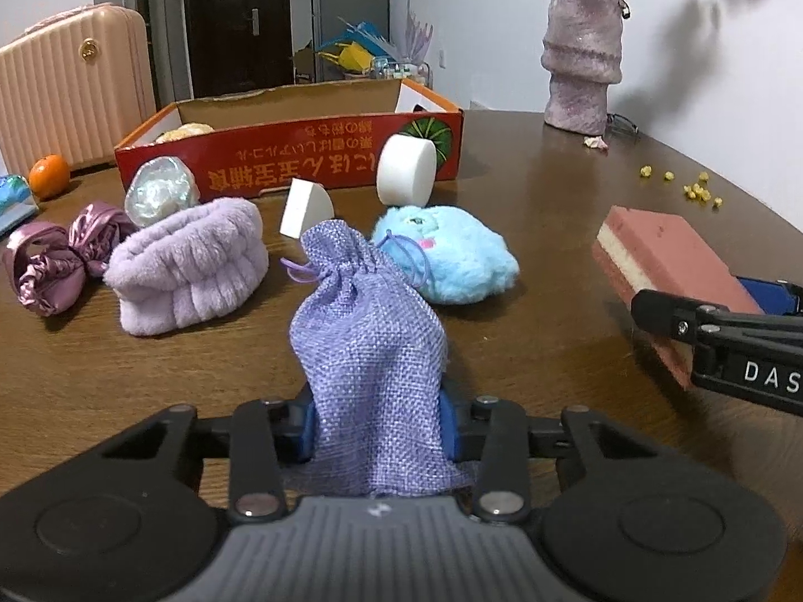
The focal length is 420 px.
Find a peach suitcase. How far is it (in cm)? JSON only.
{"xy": [60, 86], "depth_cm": 40.5}
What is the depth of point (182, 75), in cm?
387.6
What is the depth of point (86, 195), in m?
0.42
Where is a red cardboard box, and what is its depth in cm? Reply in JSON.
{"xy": [295, 159], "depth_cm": 35.9}
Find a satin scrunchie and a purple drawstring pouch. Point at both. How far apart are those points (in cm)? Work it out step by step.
Satin scrunchie: at (55, 265), depth ≈ 22.5 cm
Purple drawstring pouch: at (367, 332), depth ≈ 13.6 cm
Gap across the image ≈ 22.3 cm
Depth gap = 22.5 - 13.6 = 8.9 cm
Total distance = sqrt(gap across the image^2 + depth gap^2) = sqrt(22.3^2 + 8.9^2) = 24.0 cm
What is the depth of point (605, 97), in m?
0.57
